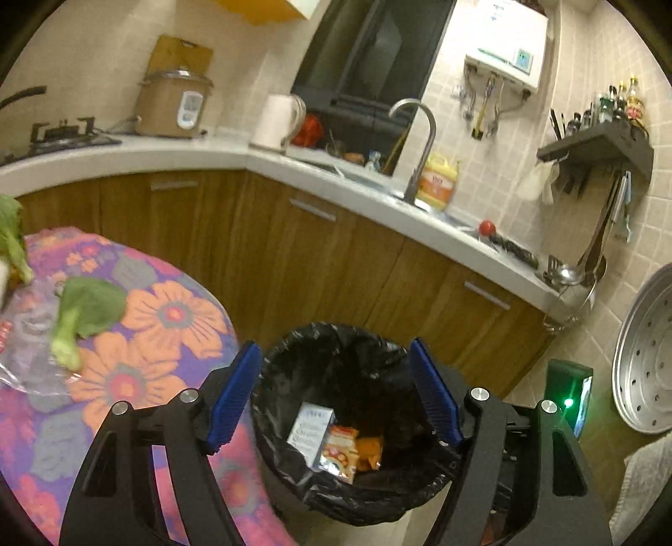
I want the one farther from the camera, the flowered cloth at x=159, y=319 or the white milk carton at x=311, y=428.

the white milk carton

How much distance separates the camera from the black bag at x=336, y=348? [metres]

about 0.373 meters

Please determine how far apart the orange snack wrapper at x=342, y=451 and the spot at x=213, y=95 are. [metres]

about 1.462 meters

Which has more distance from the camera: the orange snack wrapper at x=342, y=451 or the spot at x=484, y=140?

the spot at x=484, y=140

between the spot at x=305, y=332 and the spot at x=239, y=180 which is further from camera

the spot at x=239, y=180

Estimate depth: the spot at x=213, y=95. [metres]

about 0.939 meters

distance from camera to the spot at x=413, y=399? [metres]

about 0.345 meters

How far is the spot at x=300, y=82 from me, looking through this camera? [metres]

about 1.160 meters

